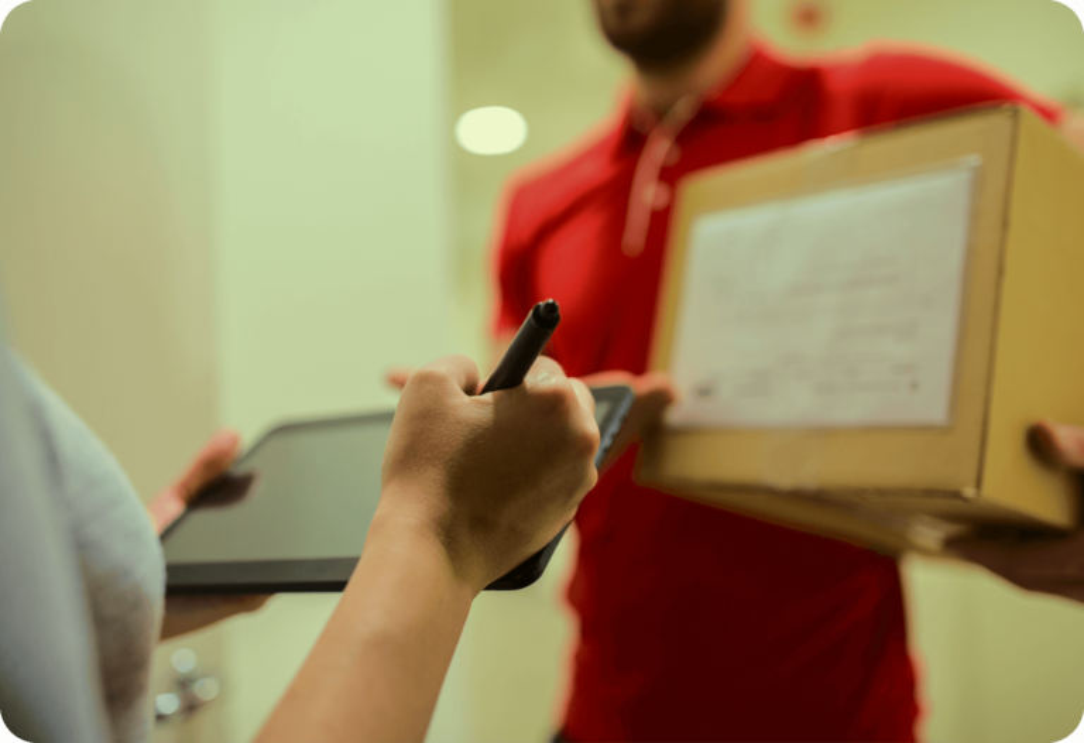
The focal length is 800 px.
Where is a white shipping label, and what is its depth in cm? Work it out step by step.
Position in the image: (827, 307)
Opposite edges: (675, 377), (968, 239)
Apparent span = sqrt((968 - 675)**2 + (377 - 239)**2) = 324 px
Real span ~ 21.0 cm
Distance = focal length * real span / apparent span = 800 * 21.0 / 324 = 51.9 cm
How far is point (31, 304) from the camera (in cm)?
64.9
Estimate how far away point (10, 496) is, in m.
0.221
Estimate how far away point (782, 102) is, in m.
0.753
